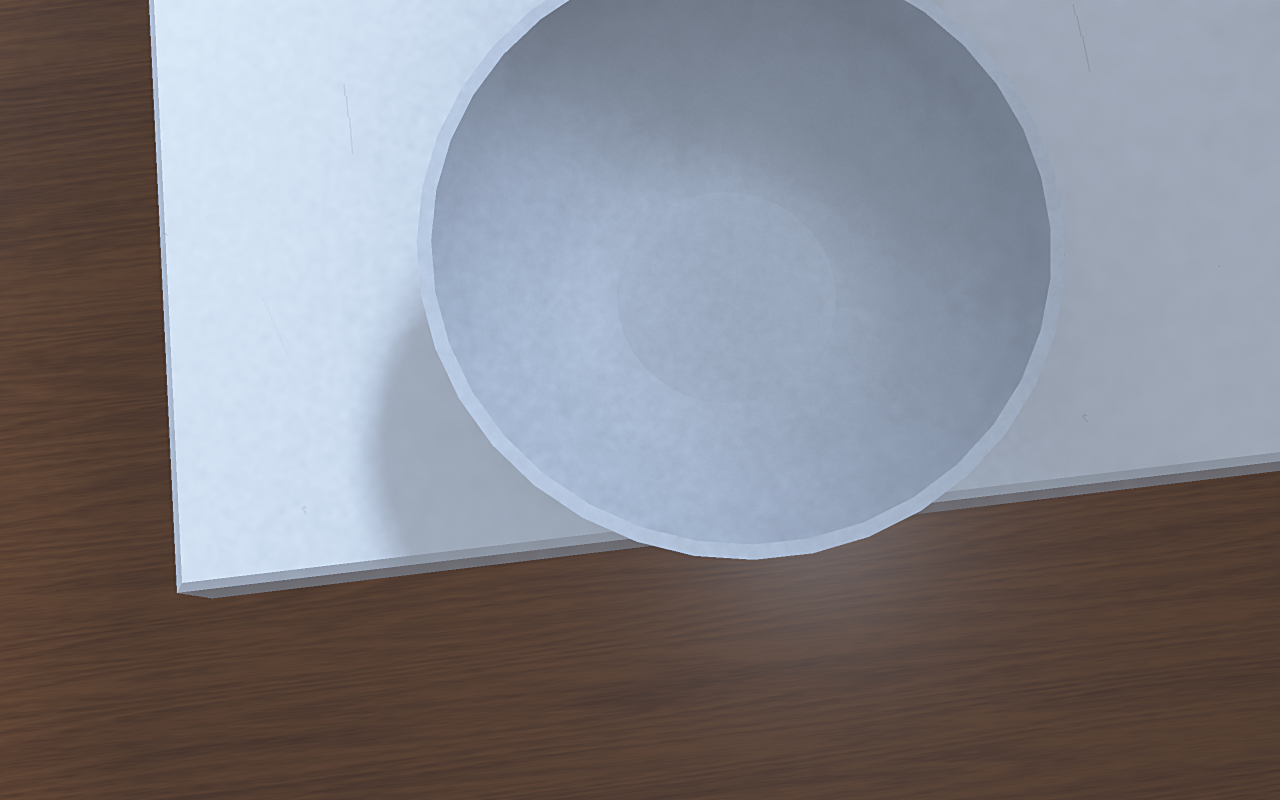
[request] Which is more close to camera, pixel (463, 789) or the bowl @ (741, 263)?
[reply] the bowl @ (741, 263)
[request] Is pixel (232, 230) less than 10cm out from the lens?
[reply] no
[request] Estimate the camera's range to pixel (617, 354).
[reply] 31.1cm
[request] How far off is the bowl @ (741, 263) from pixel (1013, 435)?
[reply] 7.8cm
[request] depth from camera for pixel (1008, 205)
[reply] 28.4cm
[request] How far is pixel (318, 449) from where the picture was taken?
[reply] 31.1cm
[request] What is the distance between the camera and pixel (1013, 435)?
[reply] 31.2cm
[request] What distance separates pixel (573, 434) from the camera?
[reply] 29.1cm
